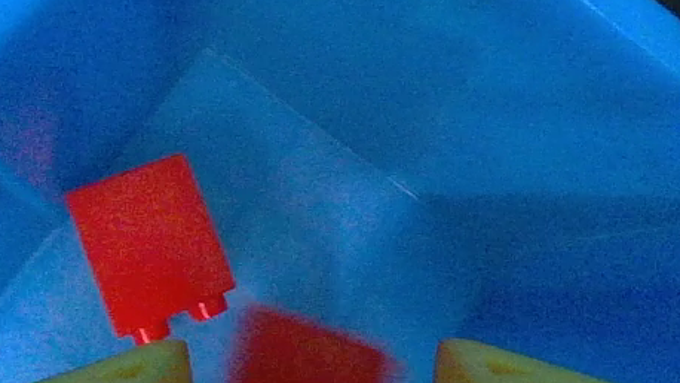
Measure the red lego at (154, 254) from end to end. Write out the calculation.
Real span ≈ 3.7 cm
Edge pixels: (124, 172), (177, 313)
Apparent span = sqrt((177 - 124)^2 + (313 - 172)^2) = 151 px
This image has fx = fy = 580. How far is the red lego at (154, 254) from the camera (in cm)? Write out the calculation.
Distance = focal length * real span / apparent span = 580 * 3.7 / 151 = 14.2 cm
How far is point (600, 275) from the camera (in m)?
0.15
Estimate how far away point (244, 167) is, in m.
0.19
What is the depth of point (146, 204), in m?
0.14
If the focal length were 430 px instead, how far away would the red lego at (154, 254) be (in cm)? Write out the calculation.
Distance = focal length * real span / apparent span = 430 * 3.7 / 151 = 10.5 cm
